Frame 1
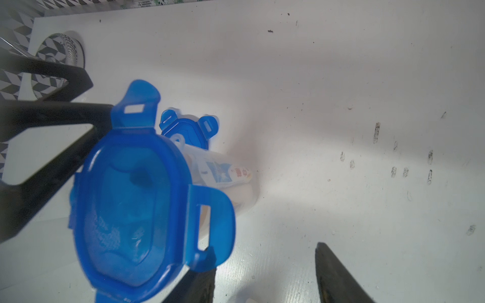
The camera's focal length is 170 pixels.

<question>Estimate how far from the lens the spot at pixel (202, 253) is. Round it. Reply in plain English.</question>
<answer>Estimated at 3 inches.</answer>
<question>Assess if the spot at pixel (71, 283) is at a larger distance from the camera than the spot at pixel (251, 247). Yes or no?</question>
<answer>yes</answer>
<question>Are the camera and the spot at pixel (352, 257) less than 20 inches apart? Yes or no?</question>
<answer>yes</answer>
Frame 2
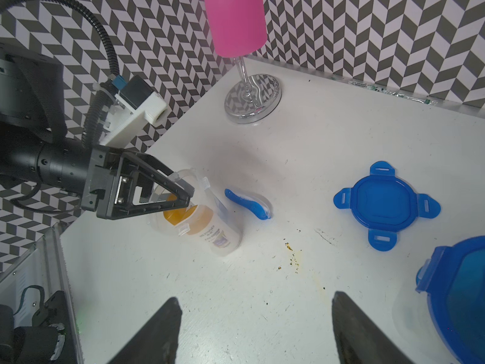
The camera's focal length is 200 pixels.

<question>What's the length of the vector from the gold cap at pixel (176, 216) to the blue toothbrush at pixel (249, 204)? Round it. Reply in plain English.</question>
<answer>That's roughly 5 inches.</answer>
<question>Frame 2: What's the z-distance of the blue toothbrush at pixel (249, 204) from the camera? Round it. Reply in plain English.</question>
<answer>Its depth is about 14 inches.</answer>
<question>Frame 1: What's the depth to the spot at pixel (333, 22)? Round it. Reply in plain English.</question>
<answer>Looks like 9 inches.</answer>
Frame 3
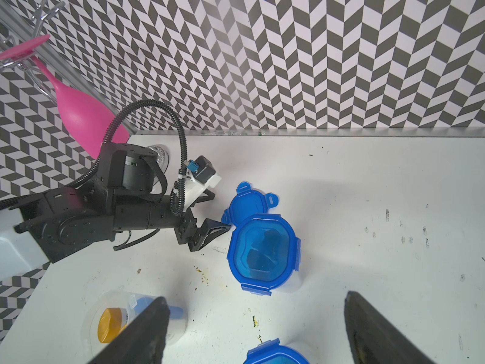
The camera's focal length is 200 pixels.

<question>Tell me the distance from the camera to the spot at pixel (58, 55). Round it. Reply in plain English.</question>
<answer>It's roughly 23 inches from the lens.</answer>
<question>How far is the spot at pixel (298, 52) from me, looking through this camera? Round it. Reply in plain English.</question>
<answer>Around 15 inches.</answer>
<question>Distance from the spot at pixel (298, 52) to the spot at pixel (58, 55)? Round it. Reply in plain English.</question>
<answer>I'd say 26 inches.</answer>
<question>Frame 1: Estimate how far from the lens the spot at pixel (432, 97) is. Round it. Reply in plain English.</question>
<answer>Maybe 7 inches.</answer>
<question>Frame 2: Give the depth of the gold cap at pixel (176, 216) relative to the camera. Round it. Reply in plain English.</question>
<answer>Estimated at 10 inches.</answer>
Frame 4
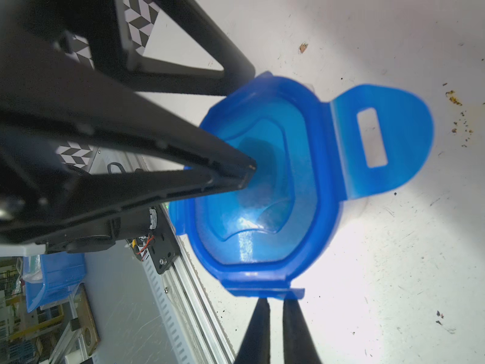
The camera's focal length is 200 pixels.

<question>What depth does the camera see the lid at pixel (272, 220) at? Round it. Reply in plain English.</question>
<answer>4 inches.</answer>
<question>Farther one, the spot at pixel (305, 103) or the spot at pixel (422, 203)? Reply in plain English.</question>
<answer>Looks like the spot at pixel (422, 203).</answer>
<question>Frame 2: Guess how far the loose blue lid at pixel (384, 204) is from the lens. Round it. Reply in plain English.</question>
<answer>11 inches from the camera.</answer>
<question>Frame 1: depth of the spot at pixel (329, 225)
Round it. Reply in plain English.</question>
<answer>About 8 inches from the camera.</answer>
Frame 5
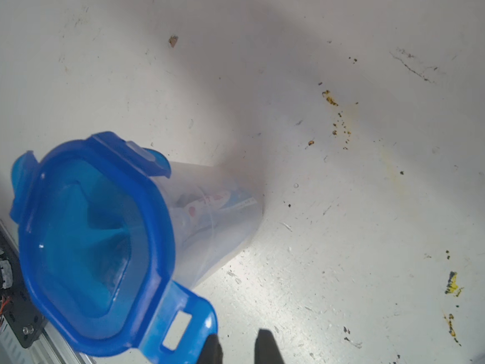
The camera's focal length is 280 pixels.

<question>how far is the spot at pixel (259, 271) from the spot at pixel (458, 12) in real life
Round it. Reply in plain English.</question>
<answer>Straight line: 9 inches.</answer>
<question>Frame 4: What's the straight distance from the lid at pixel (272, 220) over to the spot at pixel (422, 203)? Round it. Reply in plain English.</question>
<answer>Close to 6 inches.</answer>
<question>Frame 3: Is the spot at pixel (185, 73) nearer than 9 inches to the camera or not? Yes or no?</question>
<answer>no</answer>
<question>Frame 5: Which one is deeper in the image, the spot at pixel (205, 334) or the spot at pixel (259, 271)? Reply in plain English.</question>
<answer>The spot at pixel (259, 271) is farther.</answer>
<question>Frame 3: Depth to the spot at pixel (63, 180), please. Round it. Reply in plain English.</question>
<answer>25 inches or so.</answer>
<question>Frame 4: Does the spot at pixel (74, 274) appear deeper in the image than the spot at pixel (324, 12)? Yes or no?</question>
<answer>yes</answer>
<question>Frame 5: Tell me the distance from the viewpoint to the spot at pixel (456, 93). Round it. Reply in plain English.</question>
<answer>Its depth is about 8 inches.</answer>
